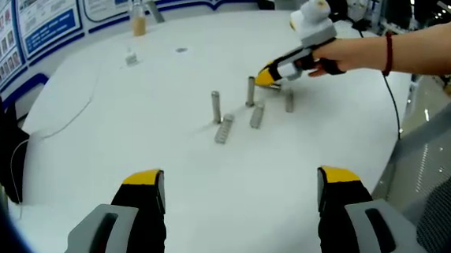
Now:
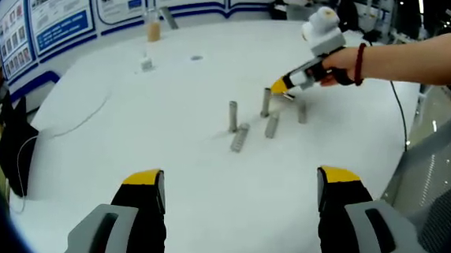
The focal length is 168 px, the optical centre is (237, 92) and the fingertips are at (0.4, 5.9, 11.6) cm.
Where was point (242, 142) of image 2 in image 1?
[226, 134]
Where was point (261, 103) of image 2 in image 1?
[246, 93]
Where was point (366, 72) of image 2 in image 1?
[358, 63]
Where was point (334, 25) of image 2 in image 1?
[326, 16]
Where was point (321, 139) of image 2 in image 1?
[310, 129]
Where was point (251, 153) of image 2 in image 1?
[237, 144]
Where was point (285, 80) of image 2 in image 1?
[271, 71]
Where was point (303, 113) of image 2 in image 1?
[291, 101]
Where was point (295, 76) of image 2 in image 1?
[283, 68]
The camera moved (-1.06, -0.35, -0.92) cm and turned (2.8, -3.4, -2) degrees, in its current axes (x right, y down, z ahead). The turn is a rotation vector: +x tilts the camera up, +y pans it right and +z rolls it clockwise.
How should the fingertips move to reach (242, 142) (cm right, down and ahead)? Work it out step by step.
In image 1: (226, 134)
Lens distortion: small
Corrected for the turn = (226, 134) rotated by (-2.8, 3.4, 2) degrees = (234, 142)
Shift in x = 234 - 242 = -8 px, too small to triangulate
Depth by eye ≈ 25.8 cm
Right of the camera ≈ 0.7 cm
Down from the camera ≈ 8.0 cm
From the fingertips = (right, down, depth) - fingertips = (0.7, 8.0, 25.8) - (0.4, 5.9, 11.6) = (0.3, 2.1, 14.2) cm
Would closing now pinch that exact spot? no
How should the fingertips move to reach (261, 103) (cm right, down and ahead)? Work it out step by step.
In image 1: (246, 93)
Lens distortion: small
Corrected for the turn = (246, 93) rotated by (-2.8, 3.4, 2) degrees = (256, 102)
Shift in x = 256 - 261 = -5 px, too small to triangulate
Depth by eye ≈ 34.5 cm
Right of the camera = (x - centre x) · depth / focal length = (261 - 237) · 34.5 / 168 = 4.9 cm
Down from the camera = (y - centre y) · depth / focal length = (103 - 92) · 34.5 / 168 = 2.3 cm
From the fingertips = (right, down, depth) - fingertips = (4.9, 2.3, 34.5) - (0.4, 5.9, 11.6) = (4.5, -3.6, 22.9) cm
Would closing now pinch that exact spot? no
